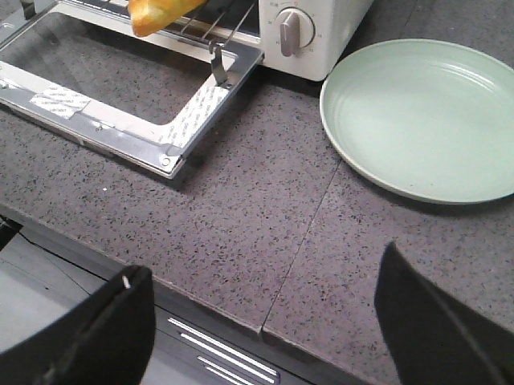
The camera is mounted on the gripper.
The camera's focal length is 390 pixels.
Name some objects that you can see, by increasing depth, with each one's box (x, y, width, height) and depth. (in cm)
- white toaster oven: [0, 0, 373, 178]; 34.2 cm
- light green plate: [320, 39, 194, 166]; 37.0 cm

